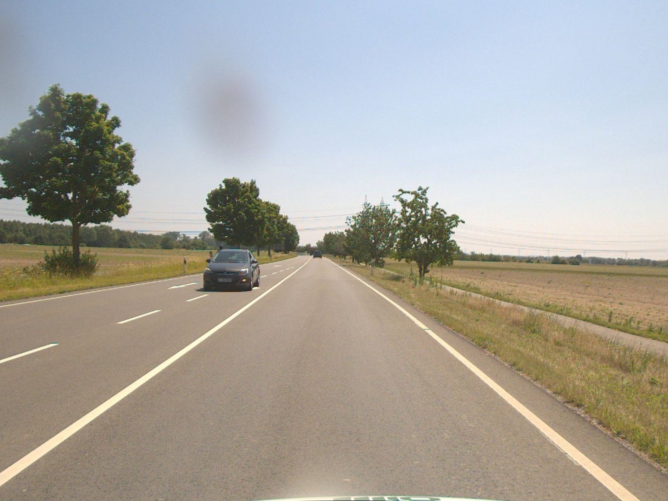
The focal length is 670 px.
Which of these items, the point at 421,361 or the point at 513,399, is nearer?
the point at 513,399

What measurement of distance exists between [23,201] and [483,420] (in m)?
31.1

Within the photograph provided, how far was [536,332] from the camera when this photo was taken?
1397 cm

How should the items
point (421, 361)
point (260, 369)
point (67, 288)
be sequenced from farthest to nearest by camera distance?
point (67, 288) > point (421, 361) > point (260, 369)

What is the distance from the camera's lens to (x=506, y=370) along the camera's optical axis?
880 cm

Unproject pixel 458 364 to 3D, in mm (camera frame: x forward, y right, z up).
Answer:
(9206, 1700, -1489)

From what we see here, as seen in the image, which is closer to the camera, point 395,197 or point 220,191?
point 395,197

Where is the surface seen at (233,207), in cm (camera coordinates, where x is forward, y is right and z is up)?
(7749, -1153, 474)

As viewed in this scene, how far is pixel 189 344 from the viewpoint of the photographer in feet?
35.6

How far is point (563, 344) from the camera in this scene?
12530 millimetres

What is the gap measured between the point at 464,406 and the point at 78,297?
55.4ft

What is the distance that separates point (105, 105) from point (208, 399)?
29613 millimetres

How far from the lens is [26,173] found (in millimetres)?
30325

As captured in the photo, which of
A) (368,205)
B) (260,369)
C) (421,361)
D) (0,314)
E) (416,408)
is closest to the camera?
(416,408)

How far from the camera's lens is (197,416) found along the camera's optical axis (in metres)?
6.13

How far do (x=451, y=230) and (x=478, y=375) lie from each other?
34443mm

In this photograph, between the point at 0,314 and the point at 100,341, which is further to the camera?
the point at 0,314

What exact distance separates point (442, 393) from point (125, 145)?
2923 centimetres

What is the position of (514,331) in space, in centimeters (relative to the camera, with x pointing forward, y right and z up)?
(1392, 376, -160)

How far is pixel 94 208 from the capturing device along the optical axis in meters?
32.1

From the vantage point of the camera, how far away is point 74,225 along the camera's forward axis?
3278 centimetres

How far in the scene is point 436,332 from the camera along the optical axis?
1287 centimetres

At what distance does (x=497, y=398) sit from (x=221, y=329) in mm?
7152
